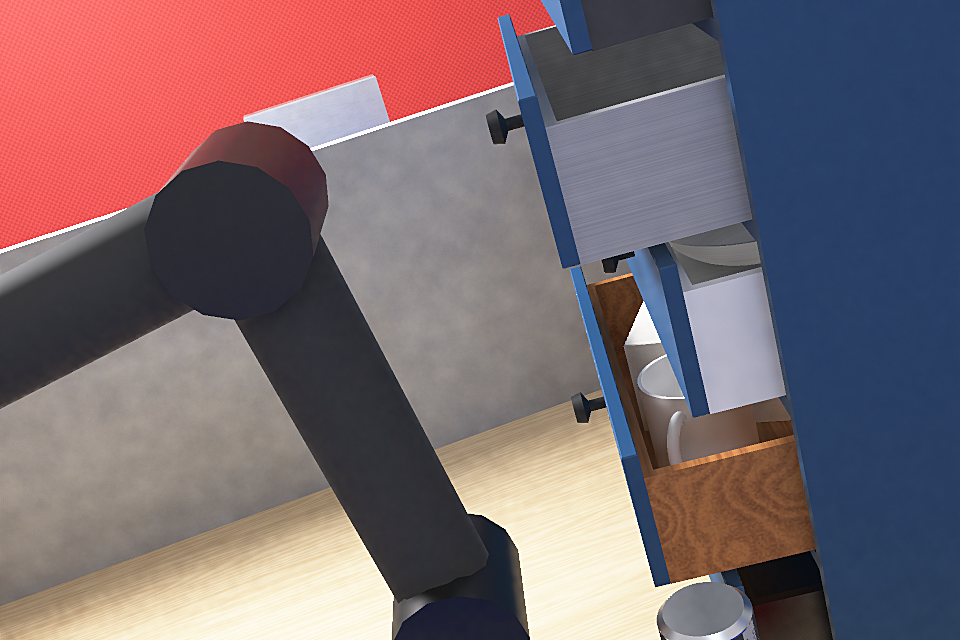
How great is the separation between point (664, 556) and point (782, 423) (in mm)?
221

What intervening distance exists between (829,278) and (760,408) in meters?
0.288

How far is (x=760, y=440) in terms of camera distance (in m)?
0.942

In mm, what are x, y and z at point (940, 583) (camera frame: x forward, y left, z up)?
(784, -329, -188)

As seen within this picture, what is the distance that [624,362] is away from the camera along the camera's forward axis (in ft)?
3.760

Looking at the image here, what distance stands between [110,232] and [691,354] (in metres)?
0.376

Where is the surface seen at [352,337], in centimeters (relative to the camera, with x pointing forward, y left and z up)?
(66.2, 7.7, -1.1)

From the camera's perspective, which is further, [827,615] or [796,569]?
[796,569]

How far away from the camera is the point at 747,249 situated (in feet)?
2.974

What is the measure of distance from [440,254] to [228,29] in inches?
96.61

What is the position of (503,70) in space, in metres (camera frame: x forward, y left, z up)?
(3.755, -0.080, 0.854)

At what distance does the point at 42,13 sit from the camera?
3348 millimetres

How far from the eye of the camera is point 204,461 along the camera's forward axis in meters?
1.340

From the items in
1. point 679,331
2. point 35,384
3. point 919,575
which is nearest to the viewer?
point 35,384

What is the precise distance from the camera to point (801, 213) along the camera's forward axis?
26.60 inches

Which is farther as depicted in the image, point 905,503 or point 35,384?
point 905,503

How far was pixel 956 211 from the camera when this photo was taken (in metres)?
0.677

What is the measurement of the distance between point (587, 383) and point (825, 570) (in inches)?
25.80

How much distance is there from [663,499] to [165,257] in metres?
0.385

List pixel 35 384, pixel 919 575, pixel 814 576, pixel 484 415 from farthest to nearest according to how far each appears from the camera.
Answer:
pixel 484 415
pixel 814 576
pixel 919 575
pixel 35 384

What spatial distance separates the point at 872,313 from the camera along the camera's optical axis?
27.65 inches

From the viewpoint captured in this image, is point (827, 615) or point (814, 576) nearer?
point (827, 615)

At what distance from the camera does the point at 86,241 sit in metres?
0.636
